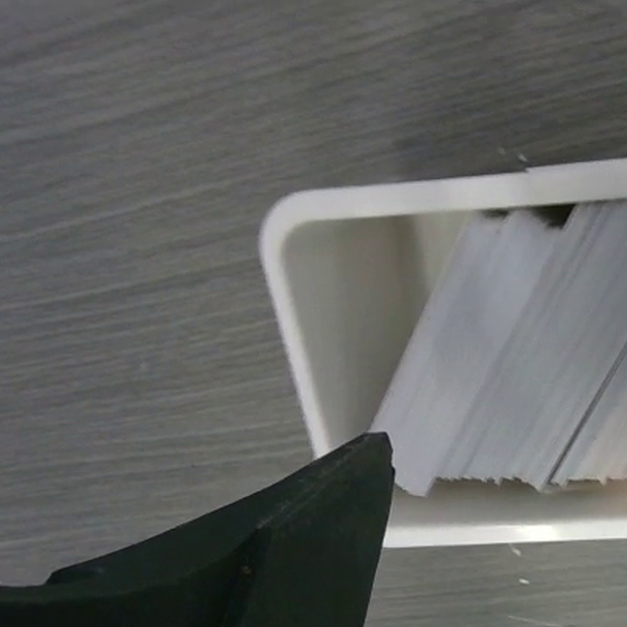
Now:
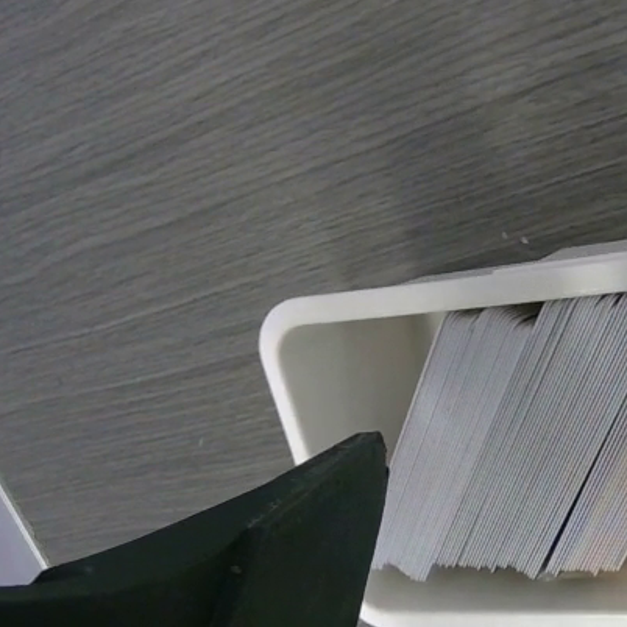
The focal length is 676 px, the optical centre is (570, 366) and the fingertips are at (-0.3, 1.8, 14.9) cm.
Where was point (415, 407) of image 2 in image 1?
[430, 312]
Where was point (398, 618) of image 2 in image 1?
[396, 533]
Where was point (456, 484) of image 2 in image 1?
[468, 391]
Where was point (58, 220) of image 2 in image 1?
out of view
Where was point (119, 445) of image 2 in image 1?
[43, 370]
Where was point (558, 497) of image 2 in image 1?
[572, 407]
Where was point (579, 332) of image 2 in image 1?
[611, 237]
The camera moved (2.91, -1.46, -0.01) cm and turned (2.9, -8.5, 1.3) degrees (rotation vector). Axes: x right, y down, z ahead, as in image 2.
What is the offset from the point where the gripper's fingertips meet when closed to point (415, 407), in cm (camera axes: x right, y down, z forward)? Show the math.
In image 1: (430, 312)
Lens distortion: small
Without the rotation = (430, 312) rotated by (-2.9, 8.5, -1.3) degrees = (532, 349)
Shift in x = 532 - 415 = 117 px
Pixels from centre = 532 - 570 = -38 px
Depth = (focal length × move right - pixels from centre × move ahead) / shift = (676 × 2.91 - (-38) × (-0.01)) / 117 = (1967.16 - 0.38) / 117 = 1966.78 / 117 = 16.8 cm
Right of the camera = (x - centre x) × depth / focal length = (415 - 570) × 16.8 / 676 = -3.9 cm
Down from the camera = (y - centre y) × depth / focal length = (407 - 366) × 16.8 / 676 = 1.0 cm
Offset = (right, down, depth) - fingertips = (-3.9, 1.0, 16.8) - (-0.3, 1.8, 14.9) = (-3.6, -0.8, 1.9) cm
Between the fingers? no
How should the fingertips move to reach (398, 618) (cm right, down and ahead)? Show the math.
In image 1: (396, 533)
Lens distortion: small
Without the rotation = (396, 533) rotated by (-2.9, 8.5, -1.3) degrees = (502, 568)
Shift in x = 502 - 398 = 104 px
Pixels from centre = 502 - 570 = -68 px
Depth = (focal length × move right - pixels from centre × move ahead) / shift = (676 × 2.91 - (-68) × (-0.01)) / 104 = (1967.16 - 0.68) / 104 = 1966.48 / 104 = 18.9 cm
Right of the camera = (x - centre x) × depth / focal length = (398 - 570) × 18.9 / 676 = -4.8 cm
Down from the camera = (y - centre y) × depth / focal length = (618 - 366) × 18.9 / 676 = 7.0 cm
Offset = (right, down, depth) - fingertips = (-4.8, 7.0, 18.9) - (-0.3, 1.8, 14.9) = (-4.5, 5.2, 4.0) cm
Between the fingers? no
